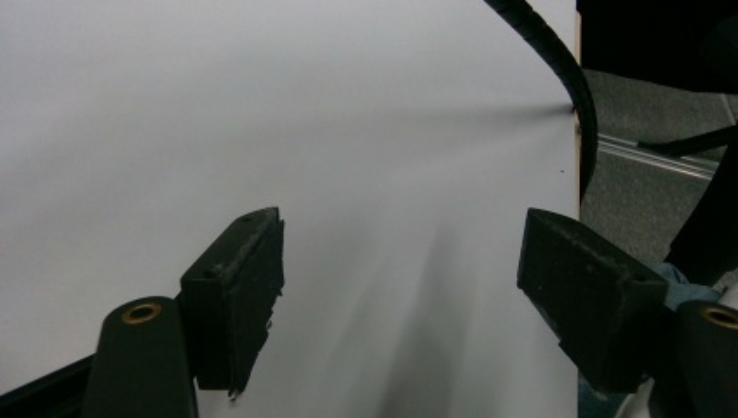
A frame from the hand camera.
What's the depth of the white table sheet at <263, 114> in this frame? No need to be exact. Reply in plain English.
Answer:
Estimated at 22 centimeters.
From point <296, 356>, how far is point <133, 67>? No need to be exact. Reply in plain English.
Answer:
Close to 22 centimeters.
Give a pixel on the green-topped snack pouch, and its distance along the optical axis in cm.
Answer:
I don't see the green-topped snack pouch anywhere in the frame.
